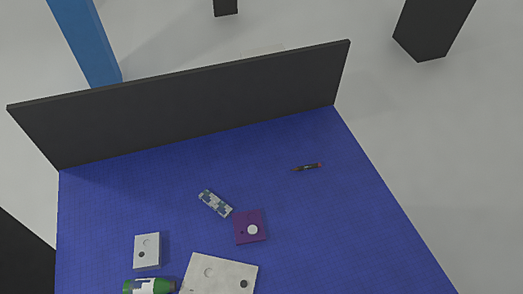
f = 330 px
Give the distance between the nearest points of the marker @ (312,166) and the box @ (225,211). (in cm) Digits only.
24
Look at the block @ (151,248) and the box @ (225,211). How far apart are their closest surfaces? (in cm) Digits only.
16
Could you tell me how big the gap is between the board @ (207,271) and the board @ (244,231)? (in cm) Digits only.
5
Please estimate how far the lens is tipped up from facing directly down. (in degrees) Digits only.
38
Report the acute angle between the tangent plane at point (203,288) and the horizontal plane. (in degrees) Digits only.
0
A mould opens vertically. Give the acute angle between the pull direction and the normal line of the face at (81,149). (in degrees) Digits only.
90
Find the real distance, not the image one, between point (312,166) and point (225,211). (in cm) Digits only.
34
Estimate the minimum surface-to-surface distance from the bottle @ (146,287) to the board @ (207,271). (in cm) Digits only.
1
